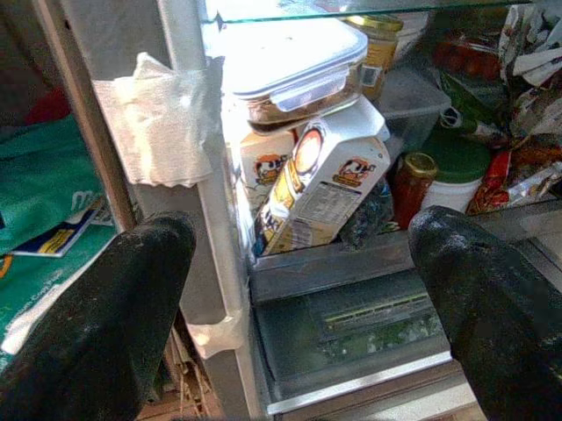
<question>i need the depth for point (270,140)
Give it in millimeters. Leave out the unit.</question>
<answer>406</answer>
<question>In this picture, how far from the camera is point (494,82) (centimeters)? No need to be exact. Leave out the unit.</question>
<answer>47</answer>
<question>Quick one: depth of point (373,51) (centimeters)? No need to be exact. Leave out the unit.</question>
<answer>37</answer>
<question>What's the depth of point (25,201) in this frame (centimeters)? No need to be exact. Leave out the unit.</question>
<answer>39</answer>
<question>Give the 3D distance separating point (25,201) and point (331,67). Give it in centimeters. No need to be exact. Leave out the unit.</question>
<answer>36</answer>
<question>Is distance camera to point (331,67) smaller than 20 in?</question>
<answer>yes</answer>
